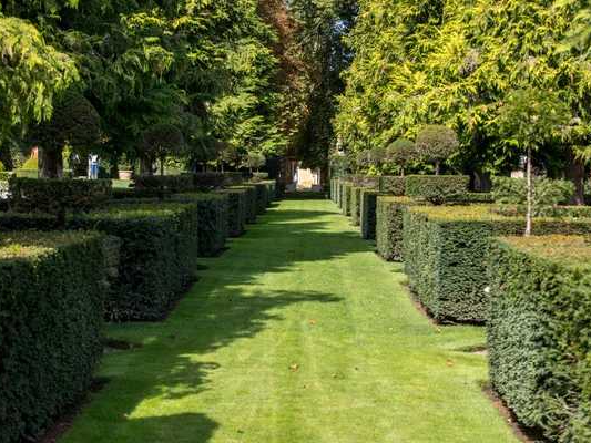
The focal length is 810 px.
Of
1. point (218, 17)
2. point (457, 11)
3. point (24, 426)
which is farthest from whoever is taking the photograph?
point (218, 17)

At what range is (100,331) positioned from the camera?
9.23 meters

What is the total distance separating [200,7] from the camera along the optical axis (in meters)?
34.3

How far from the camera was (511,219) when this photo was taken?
12.5 meters

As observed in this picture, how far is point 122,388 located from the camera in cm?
893

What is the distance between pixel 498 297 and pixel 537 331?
1.73 metres

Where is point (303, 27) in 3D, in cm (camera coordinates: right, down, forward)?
(58, -1442, 5984)

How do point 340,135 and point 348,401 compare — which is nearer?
point 348,401

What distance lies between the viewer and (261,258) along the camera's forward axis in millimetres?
21348

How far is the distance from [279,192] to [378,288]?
1765 inches

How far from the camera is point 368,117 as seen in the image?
121 feet

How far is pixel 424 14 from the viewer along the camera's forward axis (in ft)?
103

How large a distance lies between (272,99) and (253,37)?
4909 millimetres

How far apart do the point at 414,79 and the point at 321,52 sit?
32.3m

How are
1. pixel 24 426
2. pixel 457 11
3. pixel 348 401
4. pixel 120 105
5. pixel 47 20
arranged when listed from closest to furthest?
1. pixel 24 426
2. pixel 348 401
3. pixel 47 20
4. pixel 120 105
5. pixel 457 11

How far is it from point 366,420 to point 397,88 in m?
25.1

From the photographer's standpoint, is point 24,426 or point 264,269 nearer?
point 24,426

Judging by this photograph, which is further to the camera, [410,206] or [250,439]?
[410,206]

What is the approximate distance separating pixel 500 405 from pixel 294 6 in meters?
54.9

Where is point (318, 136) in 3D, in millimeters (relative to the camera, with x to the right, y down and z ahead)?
(1780, -6482, 61711)

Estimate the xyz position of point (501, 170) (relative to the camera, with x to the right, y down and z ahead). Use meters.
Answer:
(7.09, -1.77, 27.72)

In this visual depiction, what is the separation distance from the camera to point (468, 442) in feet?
24.0

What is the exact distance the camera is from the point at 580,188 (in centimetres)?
2171
